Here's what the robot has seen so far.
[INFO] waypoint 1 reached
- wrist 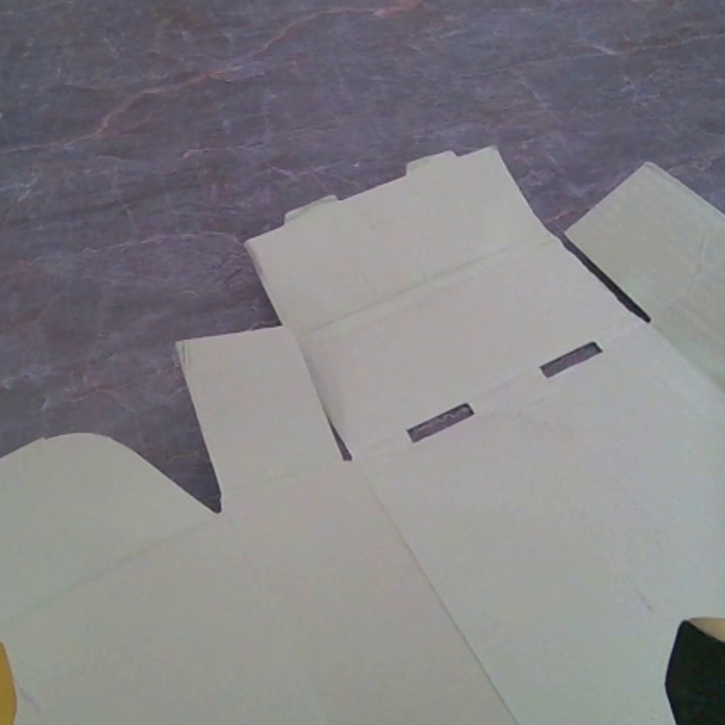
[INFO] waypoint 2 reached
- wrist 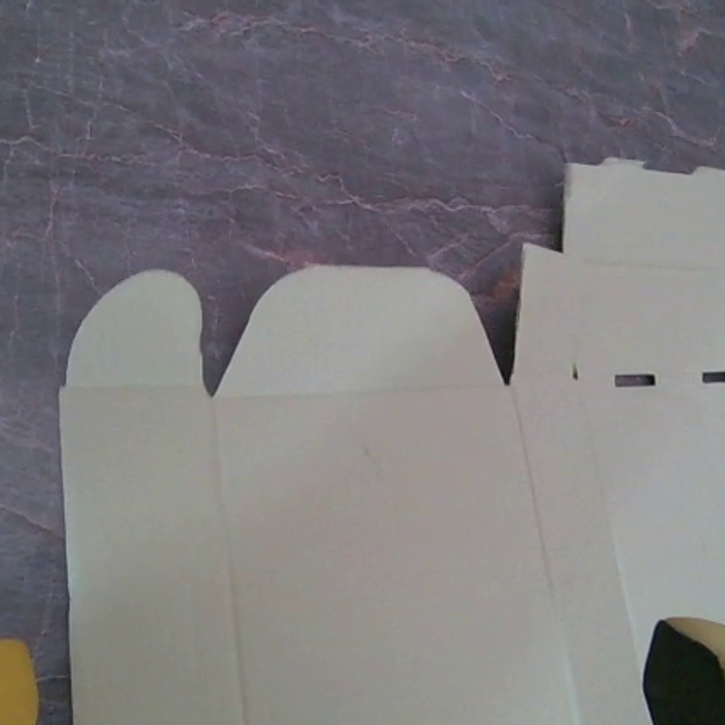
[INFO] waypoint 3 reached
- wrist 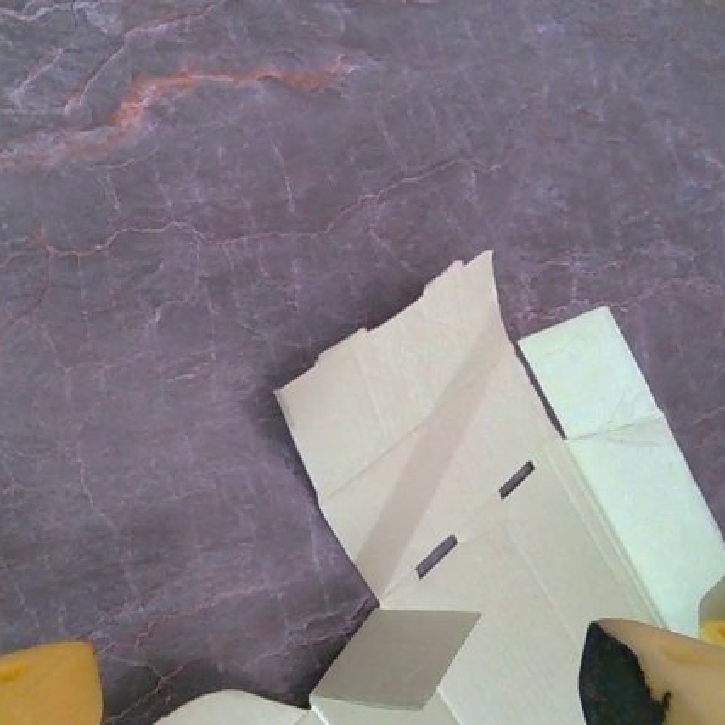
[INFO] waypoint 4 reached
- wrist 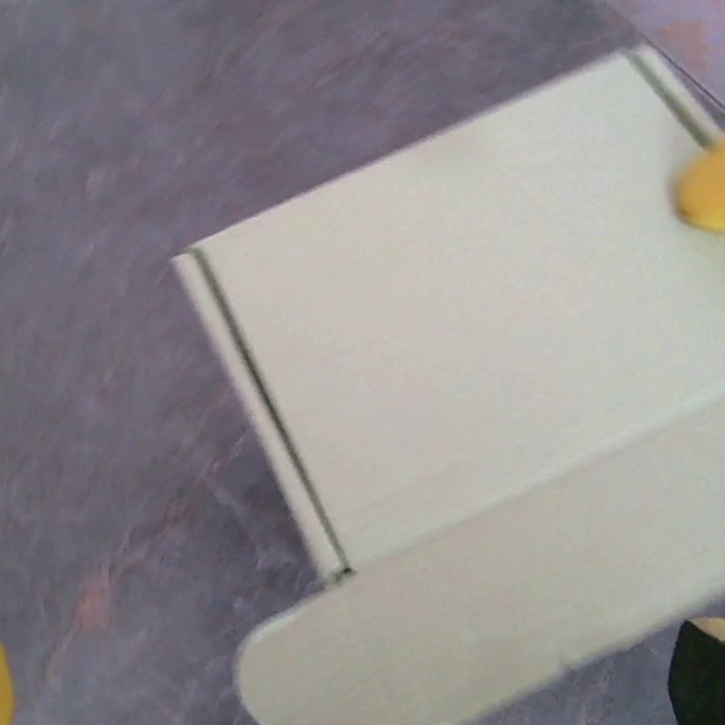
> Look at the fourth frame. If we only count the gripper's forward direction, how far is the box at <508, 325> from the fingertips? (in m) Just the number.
0.098
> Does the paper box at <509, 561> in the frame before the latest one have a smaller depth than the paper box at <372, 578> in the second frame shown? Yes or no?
no
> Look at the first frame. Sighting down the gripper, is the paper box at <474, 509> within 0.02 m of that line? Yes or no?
no
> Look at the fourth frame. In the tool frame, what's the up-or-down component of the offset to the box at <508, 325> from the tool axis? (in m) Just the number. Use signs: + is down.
-0.016
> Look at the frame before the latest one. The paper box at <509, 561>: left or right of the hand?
right
